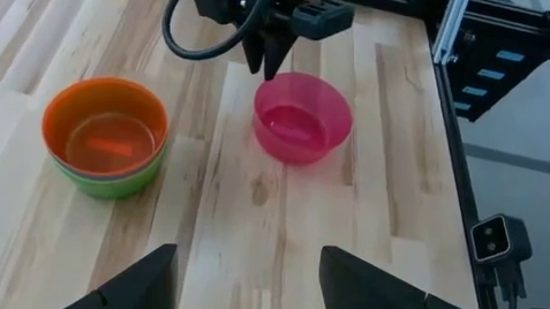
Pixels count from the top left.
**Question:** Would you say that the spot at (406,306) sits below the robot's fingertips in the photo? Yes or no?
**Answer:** yes

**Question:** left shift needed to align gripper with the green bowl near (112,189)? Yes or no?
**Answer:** yes

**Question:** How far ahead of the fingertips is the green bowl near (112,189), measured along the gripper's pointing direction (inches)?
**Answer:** 10.0 inches

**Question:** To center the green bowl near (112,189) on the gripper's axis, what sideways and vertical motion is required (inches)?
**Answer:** left: 4.7 inches, down: 2.4 inches

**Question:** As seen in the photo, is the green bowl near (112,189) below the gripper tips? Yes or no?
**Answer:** no

